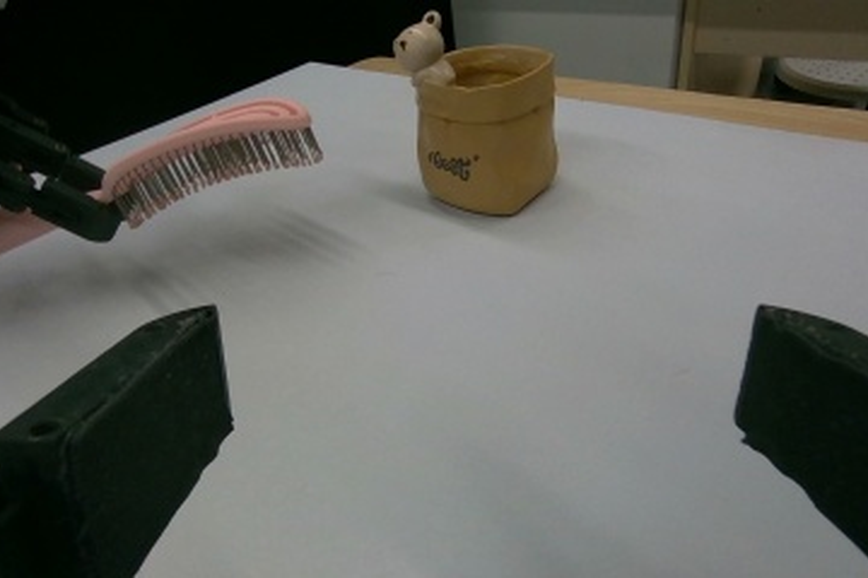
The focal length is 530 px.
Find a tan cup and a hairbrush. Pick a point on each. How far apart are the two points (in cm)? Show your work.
Tan cup: pixel (485, 128), depth ~ 27.3 cm
Hairbrush: pixel (213, 150), depth ~ 27.4 cm
Difference in the image plane ~ 14.3 cm
Depth difference = 27.4 - 27.3 = 0.1 cm
Distance = sqrt(difference in the image plane**2 + depth difference**2) = sqrt(14.3**2 + 0.1**2) = 14.3 cm
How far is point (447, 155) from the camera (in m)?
0.295
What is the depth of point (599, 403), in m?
0.194
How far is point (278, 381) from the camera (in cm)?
23.3
